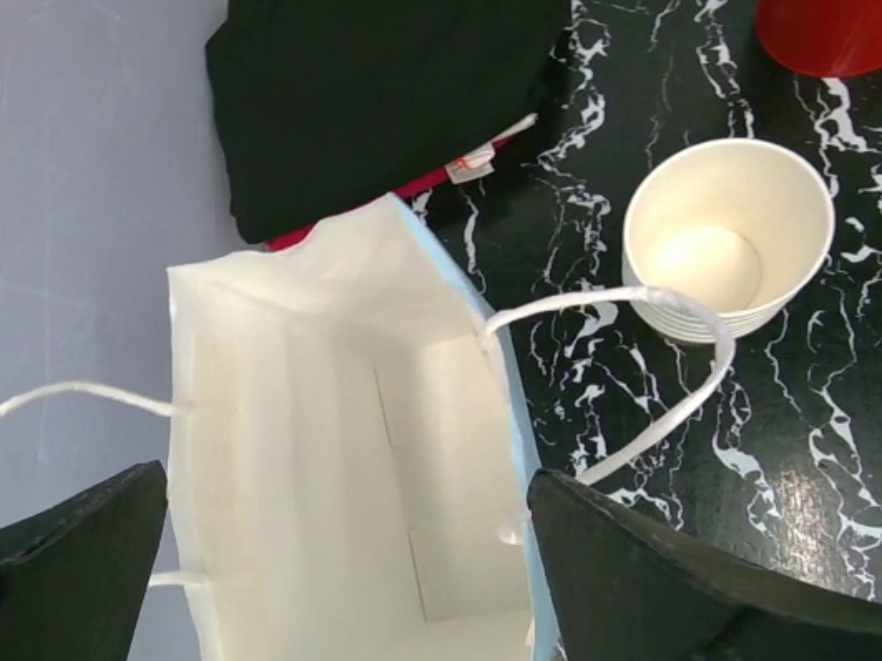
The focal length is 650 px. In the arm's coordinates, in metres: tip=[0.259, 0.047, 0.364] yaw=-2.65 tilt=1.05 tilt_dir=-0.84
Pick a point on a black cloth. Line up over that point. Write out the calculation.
Black cloth: at (349, 92)
Going straight down, the gripper lands at: (534, 483)
Gap right in the picture ≈ -0.123 m
Gap up in the picture ≈ 0.300 m
Picture right, in the arm's axes = (cos(yaw), sin(yaw)) = (cos(-2.65), sin(-2.65)) = (-0.882, -0.472)
Picture up, in the arm's axes = (-sin(yaw), cos(yaw)) = (0.472, -0.882)
Move = gap right · picture right + gap up · picture up = -0.123 · (-0.882, -0.472) + 0.300 · (0.472, -0.882) = (0.250, -0.207) m
Target = tip + move = (0.259, 0.047) + (0.250, -0.207) = (0.509, -0.160) m
Length of the move = √(0.250² + (-0.207)²) = 0.325 m
Lined up to begin with (within 0.02 m)? 0.325 ≥ 0.02, so no
